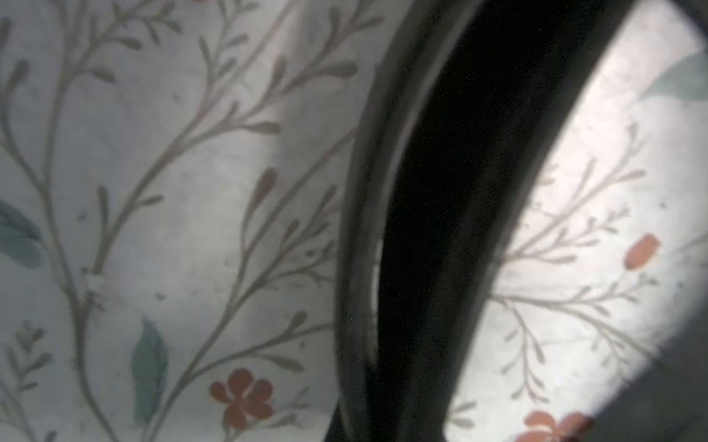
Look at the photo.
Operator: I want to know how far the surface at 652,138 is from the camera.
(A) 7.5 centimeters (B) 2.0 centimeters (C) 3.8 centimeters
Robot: (A) 7.5 centimeters
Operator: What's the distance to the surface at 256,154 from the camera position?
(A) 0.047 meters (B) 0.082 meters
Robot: (B) 0.082 meters
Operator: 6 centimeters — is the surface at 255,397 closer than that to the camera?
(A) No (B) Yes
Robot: (A) No
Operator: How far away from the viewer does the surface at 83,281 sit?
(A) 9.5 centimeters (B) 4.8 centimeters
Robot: (A) 9.5 centimeters
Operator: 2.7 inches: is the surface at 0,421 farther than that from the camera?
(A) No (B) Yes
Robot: (B) Yes
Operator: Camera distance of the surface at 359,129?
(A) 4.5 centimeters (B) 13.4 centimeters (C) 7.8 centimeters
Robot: (C) 7.8 centimeters
